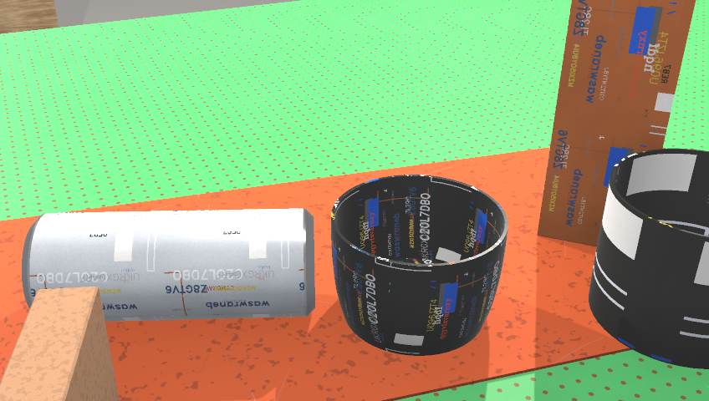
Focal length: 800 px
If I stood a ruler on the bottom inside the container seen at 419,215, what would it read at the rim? Approx. 4.9 centimeters.
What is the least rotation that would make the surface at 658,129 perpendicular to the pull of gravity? Approx. 90 degrees.
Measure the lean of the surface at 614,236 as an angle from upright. Approx. 0 degrees.
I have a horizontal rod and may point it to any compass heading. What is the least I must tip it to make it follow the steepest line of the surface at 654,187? Approx. 90 degrees.
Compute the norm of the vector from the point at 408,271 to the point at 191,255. Approx. 10.1 centimeters.
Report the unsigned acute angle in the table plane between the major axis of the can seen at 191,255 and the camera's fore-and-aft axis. Approx. 87 degrees.
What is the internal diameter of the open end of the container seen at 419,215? Approx. 8.0 centimeters.
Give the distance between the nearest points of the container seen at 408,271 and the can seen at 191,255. Approx. 0.8 centimeters.
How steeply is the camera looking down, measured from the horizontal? Approx. 30 degrees.
